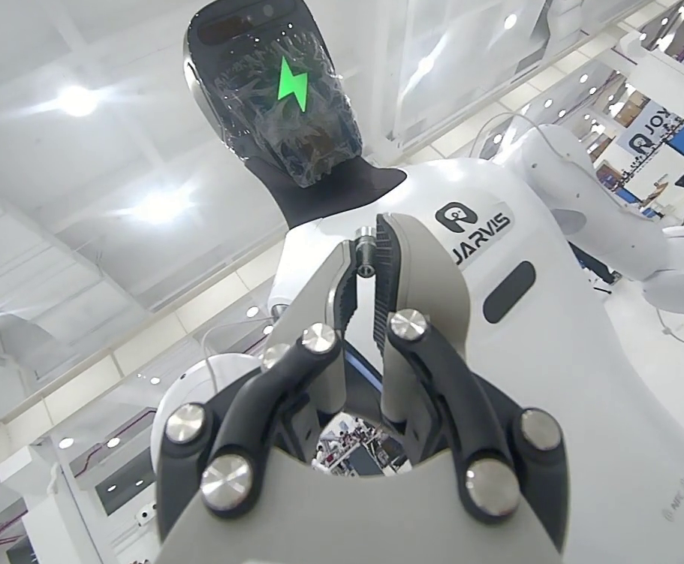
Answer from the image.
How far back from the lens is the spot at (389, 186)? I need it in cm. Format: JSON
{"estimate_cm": 36.1}
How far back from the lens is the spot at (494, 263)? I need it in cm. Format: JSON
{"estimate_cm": 28.8}
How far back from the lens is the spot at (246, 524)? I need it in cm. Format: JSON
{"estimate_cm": 6.0}
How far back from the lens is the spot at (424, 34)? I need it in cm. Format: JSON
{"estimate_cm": 426.5}
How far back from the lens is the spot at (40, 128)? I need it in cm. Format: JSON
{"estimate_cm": 313.8}
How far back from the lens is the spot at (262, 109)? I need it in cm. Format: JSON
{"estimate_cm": 35.6}
